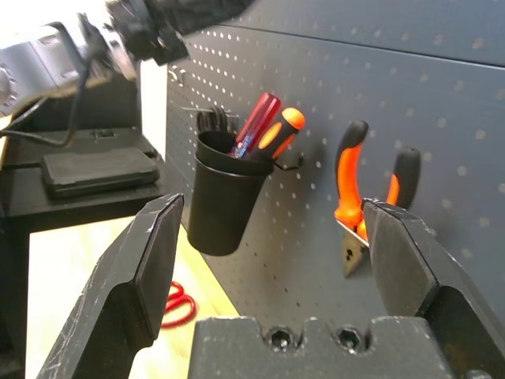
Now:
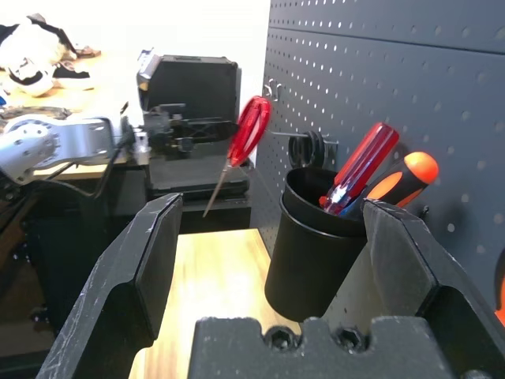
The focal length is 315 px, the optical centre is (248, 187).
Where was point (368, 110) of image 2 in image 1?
[259, 86]
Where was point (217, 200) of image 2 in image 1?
[128, 191]
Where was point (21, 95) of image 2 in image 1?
out of view
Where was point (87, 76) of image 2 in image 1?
out of view
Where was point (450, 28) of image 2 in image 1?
[306, 23]
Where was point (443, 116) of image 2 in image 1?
[307, 85]
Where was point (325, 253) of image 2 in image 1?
[233, 191]
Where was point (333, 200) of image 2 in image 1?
[237, 155]
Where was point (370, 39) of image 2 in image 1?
[255, 30]
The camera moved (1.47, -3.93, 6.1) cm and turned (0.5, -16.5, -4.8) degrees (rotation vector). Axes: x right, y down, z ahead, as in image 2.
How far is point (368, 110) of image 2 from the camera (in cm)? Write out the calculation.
Match in image 1: (259, 86)
Lens distortion: small
Without the rotation = (259, 86) rotated by (-0.5, 16.5, 4.8) degrees = (362, 89)
Disparity in y = 89 - 110 = -21 px
Pixels from centre = 89 - 187 = -98 px
Depth = (focal length · move down - pixels from centre · move ahead) / disparity = (315 · (-3.93) - (-98) · 6.1) / (-21) = (-1237.95 - (-597.8)) / (-21) = -640.15 / (-21) = 30.5 cm
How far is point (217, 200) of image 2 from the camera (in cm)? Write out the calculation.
Match in image 1: (128, 191)
Lens distortion: small
Without the rotation = (128, 191) rotated by (-0.5, 16.5, 4.8) degrees = (224, 188)
Disparity in y = 188 - 200 = -12 px
Pixels from centre = 188 - 187 = 1 px
Depth = (focal length · move down - pixels from centre · move ahead) / disparity = (315 · (-3.93) - 1 · 6.1) / (-12) = (-1237.95 - 6.1) / (-12) = -1244.05 / (-12) = 103.7 cm
